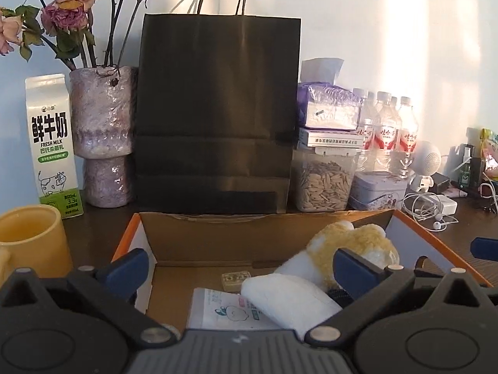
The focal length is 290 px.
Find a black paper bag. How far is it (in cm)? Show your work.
Position in the image: (216, 115)
Opposite edges: (137, 110), (295, 118)
Apparent span = √((295 − 137)² + (118 − 110)²) = 158 px
True span ≈ 25.3 cm
Distance = focal length × true span / apparent span = 290 × 25.3 / 158 = 46.4 cm
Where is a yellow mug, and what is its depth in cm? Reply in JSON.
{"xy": [42, 250], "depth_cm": 23.0}
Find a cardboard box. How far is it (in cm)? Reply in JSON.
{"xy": [190, 252], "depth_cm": 32.7}
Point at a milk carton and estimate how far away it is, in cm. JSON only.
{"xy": [48, 110], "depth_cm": 35.5}
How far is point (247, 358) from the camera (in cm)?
5.2
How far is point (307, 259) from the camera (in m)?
0.256
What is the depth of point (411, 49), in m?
0.543
